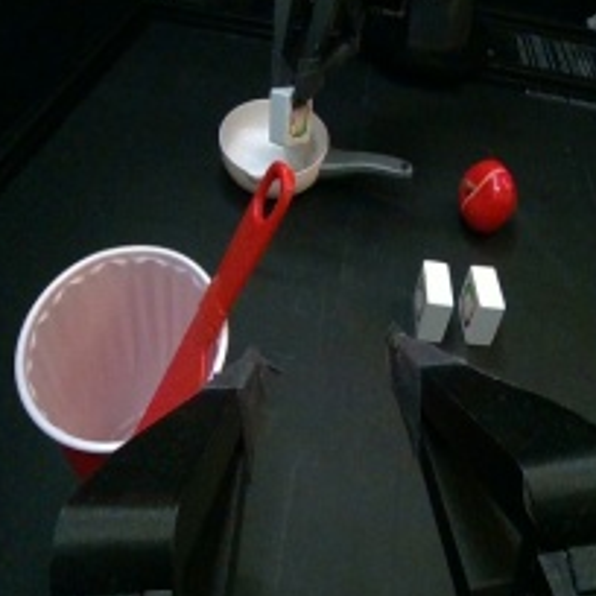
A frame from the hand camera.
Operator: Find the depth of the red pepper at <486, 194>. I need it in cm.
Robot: The camera is 44.7 centimeters from the red pepper at <486, 194>.
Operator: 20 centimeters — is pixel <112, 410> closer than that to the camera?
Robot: no
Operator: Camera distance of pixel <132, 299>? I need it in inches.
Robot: Depth: 10.3 inches.
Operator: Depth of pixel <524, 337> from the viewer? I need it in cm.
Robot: 40.3 centimeters or so.
